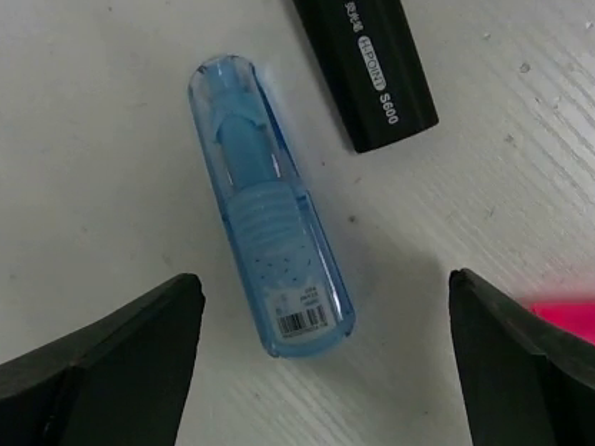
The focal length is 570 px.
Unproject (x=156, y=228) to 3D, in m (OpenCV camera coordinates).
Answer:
(-0.041, 0.001, 0.169)

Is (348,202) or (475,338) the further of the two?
(348,202)

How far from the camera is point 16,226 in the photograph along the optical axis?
17.6 cm

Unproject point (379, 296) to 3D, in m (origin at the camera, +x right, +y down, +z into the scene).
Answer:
(0.023, 0.021, 0.159)

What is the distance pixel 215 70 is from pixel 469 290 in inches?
3.43

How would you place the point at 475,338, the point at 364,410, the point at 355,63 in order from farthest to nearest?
the point at 364,410 → the point at 355,63 → the point at 475,338

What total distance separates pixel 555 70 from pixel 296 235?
0.266 ft

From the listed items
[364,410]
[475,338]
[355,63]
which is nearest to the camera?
[475,338]

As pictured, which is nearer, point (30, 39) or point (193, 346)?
point (193, 346)

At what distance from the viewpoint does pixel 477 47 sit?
14.6 centimetres

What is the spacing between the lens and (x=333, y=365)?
164 millimetres

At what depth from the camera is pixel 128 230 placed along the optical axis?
0.558 feet

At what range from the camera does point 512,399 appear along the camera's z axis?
0.297 ft

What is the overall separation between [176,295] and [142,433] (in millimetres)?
31

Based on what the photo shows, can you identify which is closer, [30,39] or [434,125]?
[434,125]

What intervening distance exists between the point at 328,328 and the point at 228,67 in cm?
7.4

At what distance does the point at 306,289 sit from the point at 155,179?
5.6cm

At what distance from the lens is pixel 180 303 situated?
0.430 ft

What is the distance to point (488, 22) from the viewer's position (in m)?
0.145

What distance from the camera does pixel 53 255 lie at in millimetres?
175

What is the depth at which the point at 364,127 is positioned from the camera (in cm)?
14.7

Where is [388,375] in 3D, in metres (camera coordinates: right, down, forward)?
(0.026, 0.044, 0.162)

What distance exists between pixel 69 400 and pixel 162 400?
0.039m
